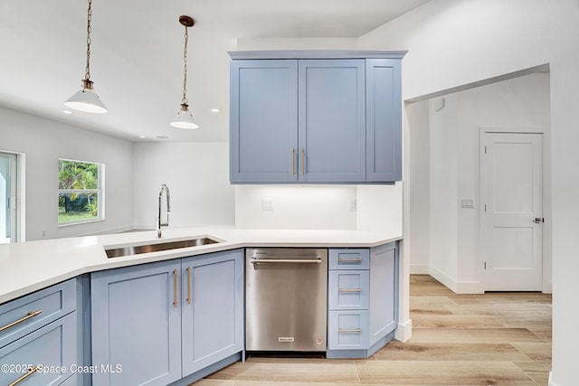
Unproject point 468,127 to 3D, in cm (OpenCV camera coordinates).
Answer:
(226, -82, 329)

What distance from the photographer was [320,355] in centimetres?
203

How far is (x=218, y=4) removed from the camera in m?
2.09

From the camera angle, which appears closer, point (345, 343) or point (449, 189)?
point (345, 343)

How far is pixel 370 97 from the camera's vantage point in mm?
2160

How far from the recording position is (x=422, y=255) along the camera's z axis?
4012mm

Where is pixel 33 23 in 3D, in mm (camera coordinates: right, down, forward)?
(-2285, -1520, 2326)

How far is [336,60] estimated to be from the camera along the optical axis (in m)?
2.16

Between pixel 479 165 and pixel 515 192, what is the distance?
1.76ft

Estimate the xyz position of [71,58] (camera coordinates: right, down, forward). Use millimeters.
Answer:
(-2451, -1519, 2932)

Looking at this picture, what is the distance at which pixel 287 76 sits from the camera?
2.15 m

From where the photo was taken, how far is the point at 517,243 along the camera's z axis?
3.25 meters

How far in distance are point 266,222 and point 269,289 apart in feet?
2.76

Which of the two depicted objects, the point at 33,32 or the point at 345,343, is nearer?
the point at 345,343

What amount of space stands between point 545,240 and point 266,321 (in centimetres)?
360

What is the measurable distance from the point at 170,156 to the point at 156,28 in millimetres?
6285

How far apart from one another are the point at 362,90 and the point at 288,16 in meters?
0.91

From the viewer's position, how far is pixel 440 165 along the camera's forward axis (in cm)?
368

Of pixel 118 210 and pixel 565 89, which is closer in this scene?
pixel 565 89

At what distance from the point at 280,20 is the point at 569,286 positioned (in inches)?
109

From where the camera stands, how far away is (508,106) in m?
3.26

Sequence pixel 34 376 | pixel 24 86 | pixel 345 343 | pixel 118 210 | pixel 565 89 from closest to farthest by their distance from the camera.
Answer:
pixel 34 376, pixel 565 89, pixel 345 343, pixel 24 86, pixel 118 210

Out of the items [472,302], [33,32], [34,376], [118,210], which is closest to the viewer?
[34,376]
